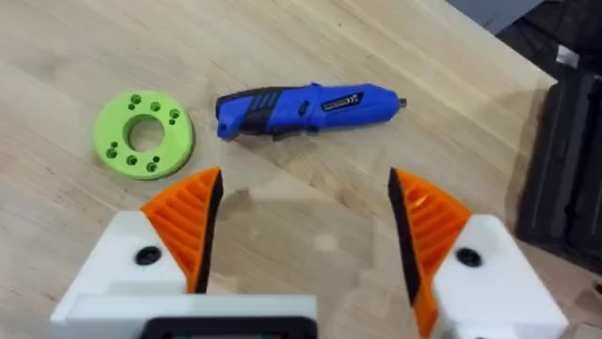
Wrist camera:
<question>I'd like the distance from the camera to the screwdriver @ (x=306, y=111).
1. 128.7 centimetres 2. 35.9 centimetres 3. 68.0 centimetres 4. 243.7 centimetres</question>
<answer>2.</answer>
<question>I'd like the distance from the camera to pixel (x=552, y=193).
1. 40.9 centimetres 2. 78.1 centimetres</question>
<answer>1.</answer>
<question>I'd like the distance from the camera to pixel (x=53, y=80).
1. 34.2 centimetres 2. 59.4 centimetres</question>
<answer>1.</answer>
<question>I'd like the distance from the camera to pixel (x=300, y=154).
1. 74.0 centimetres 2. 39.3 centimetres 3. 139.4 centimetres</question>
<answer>2.</answer>
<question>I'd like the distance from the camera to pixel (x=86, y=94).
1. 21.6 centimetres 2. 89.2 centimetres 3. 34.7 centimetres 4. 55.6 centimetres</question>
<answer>3.</answer>
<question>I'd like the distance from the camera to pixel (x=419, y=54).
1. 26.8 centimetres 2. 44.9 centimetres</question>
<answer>2.</answer>
